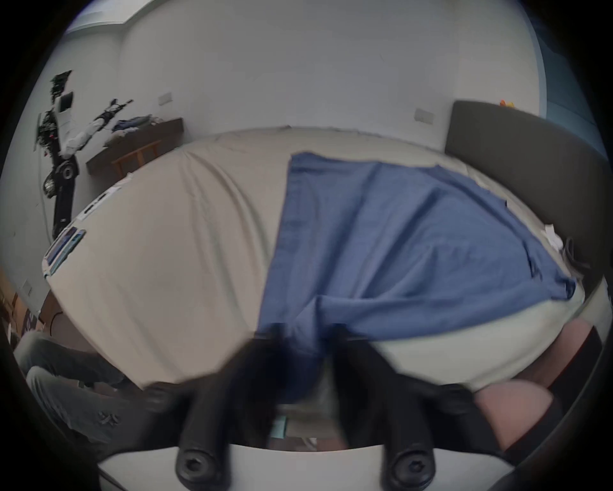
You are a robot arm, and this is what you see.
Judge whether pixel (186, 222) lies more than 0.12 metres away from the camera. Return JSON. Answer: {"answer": true}
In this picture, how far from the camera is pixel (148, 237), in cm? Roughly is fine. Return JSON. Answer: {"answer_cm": 22}
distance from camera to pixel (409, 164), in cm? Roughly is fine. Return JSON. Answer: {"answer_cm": 49}
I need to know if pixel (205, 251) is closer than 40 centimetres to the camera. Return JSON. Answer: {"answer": true}
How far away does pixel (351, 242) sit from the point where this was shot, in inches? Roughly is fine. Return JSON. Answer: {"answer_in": 9}
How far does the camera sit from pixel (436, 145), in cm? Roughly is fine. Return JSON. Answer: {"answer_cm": 111}
